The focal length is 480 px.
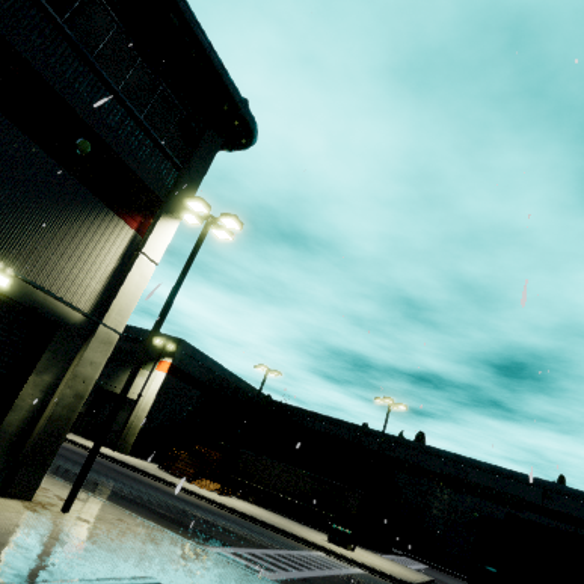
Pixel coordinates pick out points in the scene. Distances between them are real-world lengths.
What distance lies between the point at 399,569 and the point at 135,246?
28.2m

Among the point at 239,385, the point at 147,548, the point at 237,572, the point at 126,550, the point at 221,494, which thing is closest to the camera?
the point at 126,550

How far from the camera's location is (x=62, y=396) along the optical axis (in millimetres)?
14486

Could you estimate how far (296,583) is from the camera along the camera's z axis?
59.2 feet

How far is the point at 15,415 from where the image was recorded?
44.6 ft

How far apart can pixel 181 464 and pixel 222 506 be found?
31.3ft

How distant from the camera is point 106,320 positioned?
15.3 m

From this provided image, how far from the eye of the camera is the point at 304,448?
50.7 m

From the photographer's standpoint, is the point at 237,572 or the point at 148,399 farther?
the point at 148,399

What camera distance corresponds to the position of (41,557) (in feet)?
33.0

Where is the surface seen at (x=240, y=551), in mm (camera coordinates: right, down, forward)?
(-1914, 9928, 20217)

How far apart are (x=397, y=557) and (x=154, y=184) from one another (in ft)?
143

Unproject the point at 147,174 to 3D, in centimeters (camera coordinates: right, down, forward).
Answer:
(-470, -394, 1577)

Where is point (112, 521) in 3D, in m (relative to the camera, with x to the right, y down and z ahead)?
(-5.29, 6.69, 15.62)

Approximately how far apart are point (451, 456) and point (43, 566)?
52.4m

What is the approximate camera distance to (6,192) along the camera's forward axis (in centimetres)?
1210

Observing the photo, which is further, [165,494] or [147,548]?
[165,494]

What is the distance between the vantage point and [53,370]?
14299 millimetres

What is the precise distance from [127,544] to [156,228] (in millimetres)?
9020

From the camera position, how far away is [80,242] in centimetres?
1417

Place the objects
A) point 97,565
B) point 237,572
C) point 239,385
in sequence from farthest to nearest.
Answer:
point 239,385, point 237,572, point 97,565

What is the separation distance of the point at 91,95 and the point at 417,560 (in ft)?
171

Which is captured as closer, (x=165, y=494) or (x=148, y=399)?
(x=165, y=494)
